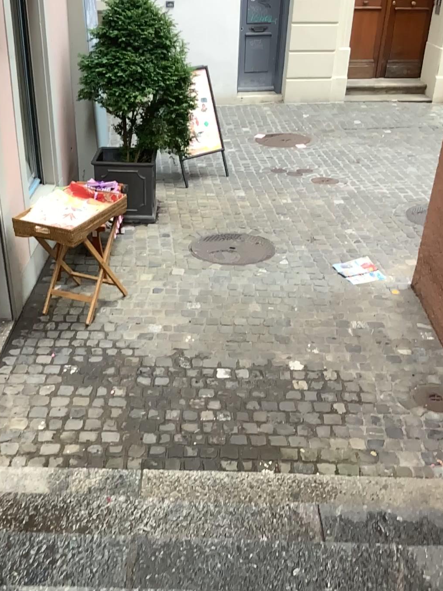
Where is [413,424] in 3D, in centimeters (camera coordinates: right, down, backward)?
(104, 70, -380)

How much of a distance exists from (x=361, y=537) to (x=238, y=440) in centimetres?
112

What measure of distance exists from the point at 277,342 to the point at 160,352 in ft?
2.49

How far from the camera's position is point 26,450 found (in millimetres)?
3385

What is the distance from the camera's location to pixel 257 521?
2.74 m

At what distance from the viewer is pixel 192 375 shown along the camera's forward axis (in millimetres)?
4167

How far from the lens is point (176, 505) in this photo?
2888mm

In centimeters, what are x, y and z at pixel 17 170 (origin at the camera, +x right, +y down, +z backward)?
(-133, -81, -447)

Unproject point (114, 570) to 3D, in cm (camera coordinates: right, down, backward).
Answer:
(-35, 90, -224)

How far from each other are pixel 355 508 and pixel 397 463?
1.99ft

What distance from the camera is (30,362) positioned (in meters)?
4.20

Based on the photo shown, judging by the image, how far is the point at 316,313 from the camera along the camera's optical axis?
4800 millimetres

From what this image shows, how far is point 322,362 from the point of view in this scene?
4.31 metres

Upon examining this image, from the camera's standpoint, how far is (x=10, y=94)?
4.31 m

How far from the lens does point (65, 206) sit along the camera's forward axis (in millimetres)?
4494
